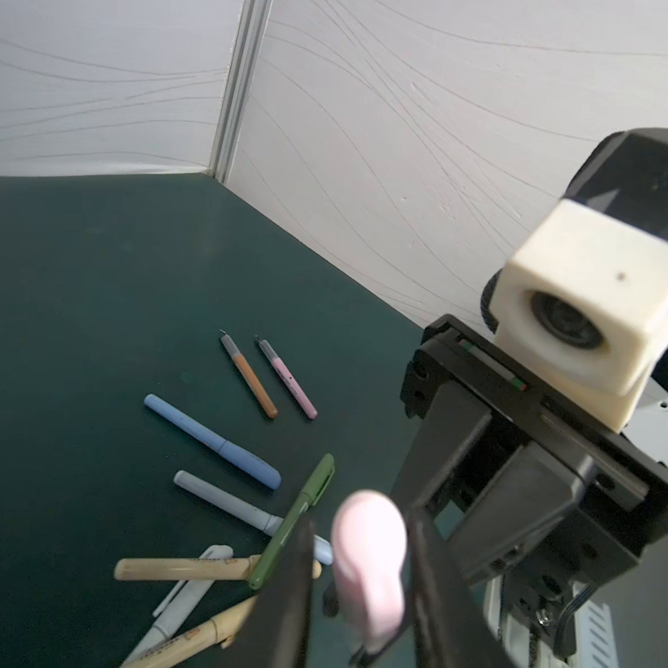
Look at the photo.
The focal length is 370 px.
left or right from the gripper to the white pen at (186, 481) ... left
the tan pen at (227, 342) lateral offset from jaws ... left 14.4 cm
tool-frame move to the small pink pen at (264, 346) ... left 10.8 cm; down 13.8 cm; forward 32.6 cm
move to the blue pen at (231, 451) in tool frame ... left 10.8 cm; down 15.1 cm; forward 18.2 cm
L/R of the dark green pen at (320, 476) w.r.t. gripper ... left
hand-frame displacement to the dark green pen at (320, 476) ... left 3.2 cm; down 18.3 cm; forward 18.3 cm
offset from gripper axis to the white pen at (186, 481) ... left 13.2 cm; down 14.7 cm
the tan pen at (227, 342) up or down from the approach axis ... down
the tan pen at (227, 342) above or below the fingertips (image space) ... above
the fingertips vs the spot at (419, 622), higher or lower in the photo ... higher
